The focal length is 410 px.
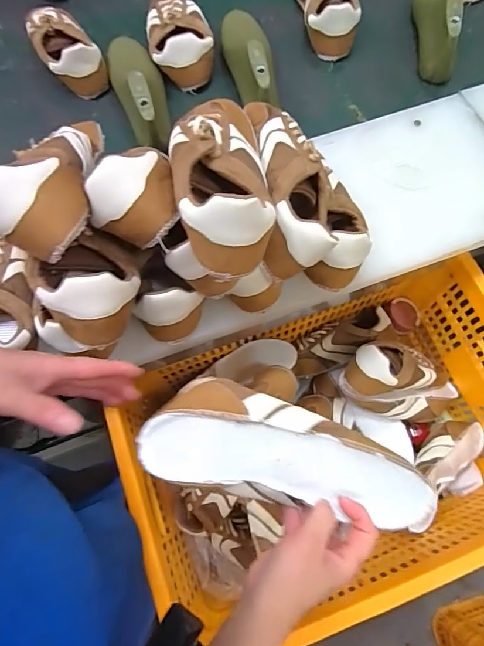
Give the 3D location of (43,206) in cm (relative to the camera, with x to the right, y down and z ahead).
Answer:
(-16.7, -9.8, 34.2)

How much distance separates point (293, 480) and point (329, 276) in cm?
25.3

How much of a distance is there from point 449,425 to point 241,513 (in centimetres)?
40.9

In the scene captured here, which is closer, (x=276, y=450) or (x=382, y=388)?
(x=276, y=450)

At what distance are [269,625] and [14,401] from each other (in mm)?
241

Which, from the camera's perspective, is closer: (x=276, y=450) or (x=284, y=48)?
(x=276, y=450)

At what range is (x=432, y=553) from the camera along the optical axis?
56.4 centimetres

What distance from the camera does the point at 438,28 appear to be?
65.2cm

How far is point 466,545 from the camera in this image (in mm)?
541

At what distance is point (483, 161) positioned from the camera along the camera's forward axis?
597 millimetres

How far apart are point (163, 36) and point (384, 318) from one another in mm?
628

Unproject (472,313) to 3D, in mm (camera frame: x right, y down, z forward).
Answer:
(383, -15, 679)

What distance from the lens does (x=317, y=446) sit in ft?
1.09

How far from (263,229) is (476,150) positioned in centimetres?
45.4

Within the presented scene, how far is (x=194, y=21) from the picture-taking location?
69.0cm

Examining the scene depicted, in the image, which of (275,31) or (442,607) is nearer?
(275,31)

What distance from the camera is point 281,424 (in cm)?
32.4

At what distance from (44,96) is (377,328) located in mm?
725

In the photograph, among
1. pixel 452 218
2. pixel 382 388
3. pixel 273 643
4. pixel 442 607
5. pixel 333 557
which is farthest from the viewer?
pixel 442 607

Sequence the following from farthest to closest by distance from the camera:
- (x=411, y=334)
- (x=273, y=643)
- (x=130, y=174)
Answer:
(x=411, y=334) → (x=130, y=174) → (x=273, y=643)

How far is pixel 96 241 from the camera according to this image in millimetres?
433

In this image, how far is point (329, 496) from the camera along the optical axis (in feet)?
1.19

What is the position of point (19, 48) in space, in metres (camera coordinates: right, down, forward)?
(-0.412, -0.509, 0.758)
